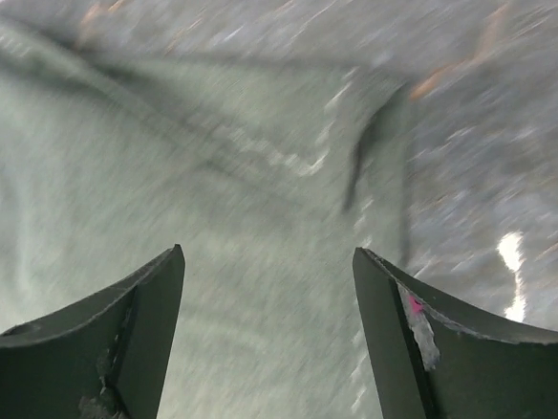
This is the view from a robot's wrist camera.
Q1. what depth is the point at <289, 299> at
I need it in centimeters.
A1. roughly 24.7 centimeters

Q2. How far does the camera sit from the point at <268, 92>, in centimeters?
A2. roughly 23.0 centimeters

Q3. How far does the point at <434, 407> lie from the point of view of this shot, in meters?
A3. roughly 0.079 meters

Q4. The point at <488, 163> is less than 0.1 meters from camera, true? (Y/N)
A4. N

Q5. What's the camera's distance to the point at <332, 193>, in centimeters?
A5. roughly 22.2 centimeters

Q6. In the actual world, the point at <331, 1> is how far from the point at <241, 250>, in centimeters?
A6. roughly 16.2 centimeters

